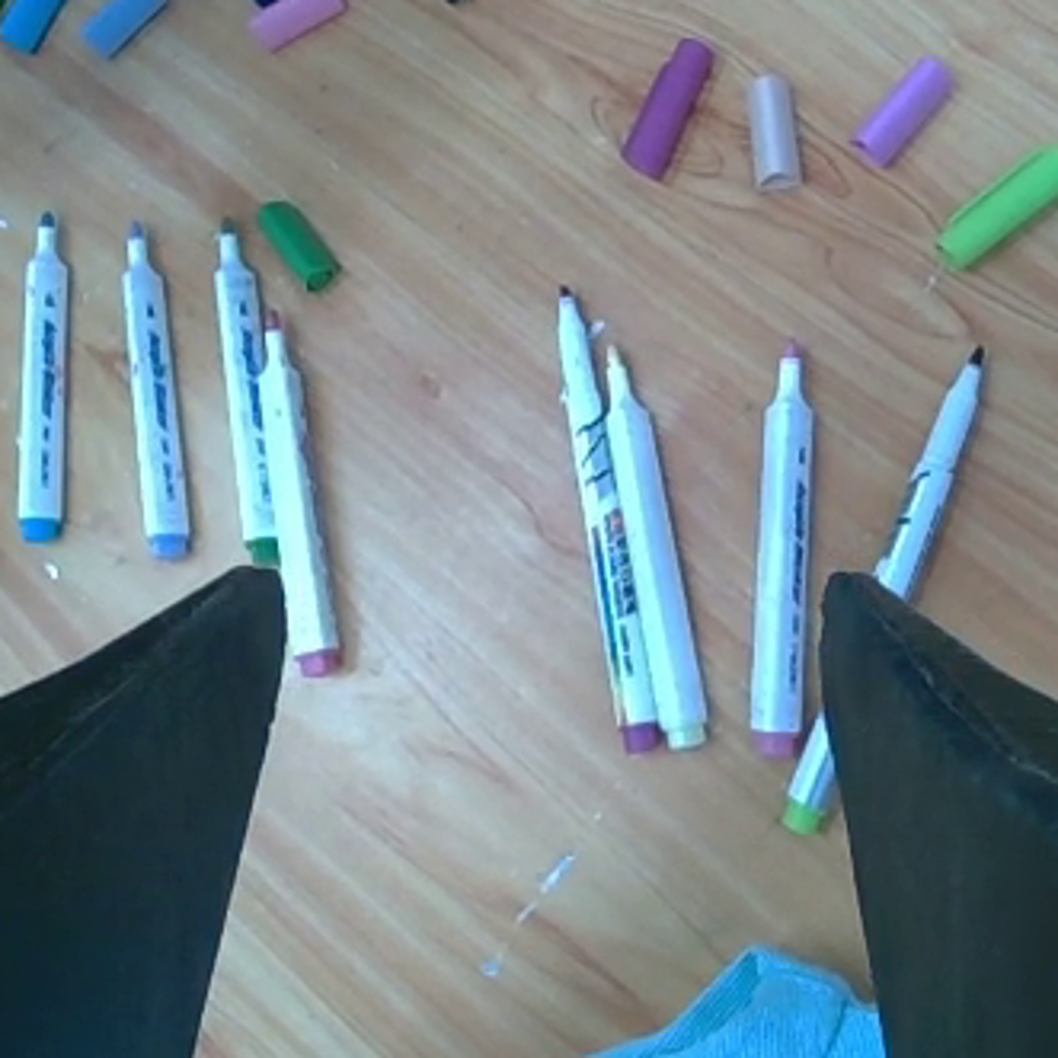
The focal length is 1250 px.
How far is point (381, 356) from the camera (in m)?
0.381
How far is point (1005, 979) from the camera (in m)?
0.084
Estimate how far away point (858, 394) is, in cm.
34.0
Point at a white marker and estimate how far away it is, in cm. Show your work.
Location: (634, 452)
Edge pixels: (615, 349), (688, 748)
Span in pixels = √((688 − 615)² + (748 − 349)²) = 406 px
Real span ≈ 11.2 cm
Depth = focal length × real span ÷ span in pixels = 1250 × 11.2 ÷ 406 = 34.5 cm
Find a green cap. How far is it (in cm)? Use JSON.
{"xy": [1053, 171], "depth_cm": 32.6}
